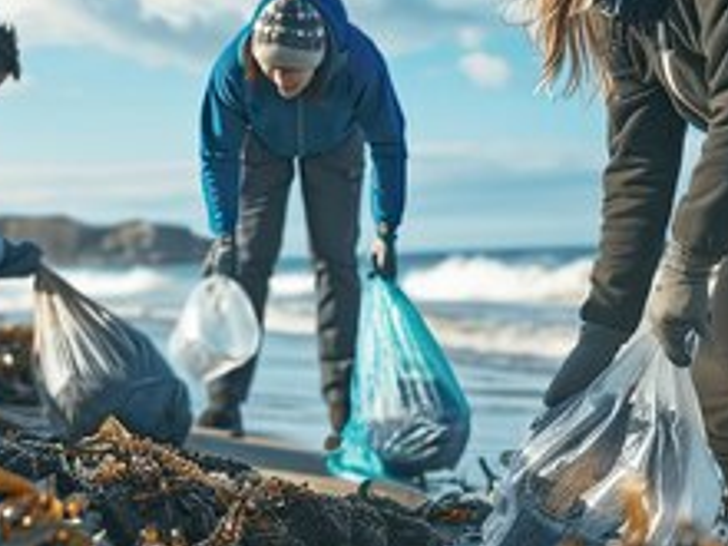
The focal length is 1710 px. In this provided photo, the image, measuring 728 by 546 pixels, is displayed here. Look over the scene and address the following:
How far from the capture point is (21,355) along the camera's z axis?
7164 mm

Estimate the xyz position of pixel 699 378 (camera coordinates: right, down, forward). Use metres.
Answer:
(0.75, 0.24, 3.85)

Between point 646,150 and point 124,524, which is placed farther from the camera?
point 646,150

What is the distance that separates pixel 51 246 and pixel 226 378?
51278 millimetres

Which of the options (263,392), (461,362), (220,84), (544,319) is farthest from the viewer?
(544,319)

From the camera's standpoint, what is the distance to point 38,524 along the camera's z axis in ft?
7.74

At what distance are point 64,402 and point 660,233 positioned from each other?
204cm

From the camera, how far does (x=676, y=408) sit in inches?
142

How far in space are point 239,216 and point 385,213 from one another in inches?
30.3

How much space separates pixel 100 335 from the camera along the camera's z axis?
5.23 meters

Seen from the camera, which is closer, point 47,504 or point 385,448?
point 47,504

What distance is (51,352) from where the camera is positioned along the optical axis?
5.27m

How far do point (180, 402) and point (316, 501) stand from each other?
1.59 meters

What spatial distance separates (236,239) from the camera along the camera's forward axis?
7.00 m

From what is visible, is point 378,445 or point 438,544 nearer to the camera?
point 438,544

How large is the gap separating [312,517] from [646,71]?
4.05 feet

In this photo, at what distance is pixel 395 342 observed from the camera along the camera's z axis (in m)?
5.66

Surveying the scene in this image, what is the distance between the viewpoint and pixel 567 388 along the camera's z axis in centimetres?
401

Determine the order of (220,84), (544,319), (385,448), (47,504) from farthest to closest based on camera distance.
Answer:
(544,319), (220,84), (385,448), (47,504)

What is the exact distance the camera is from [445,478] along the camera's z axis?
5.97 metres

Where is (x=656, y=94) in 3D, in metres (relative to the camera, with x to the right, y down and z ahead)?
(0.66, -0.40, 3.91)

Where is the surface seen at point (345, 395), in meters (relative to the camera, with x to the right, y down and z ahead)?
(-0.07, 0.49, 6.80)

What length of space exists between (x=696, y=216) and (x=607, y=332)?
680mm
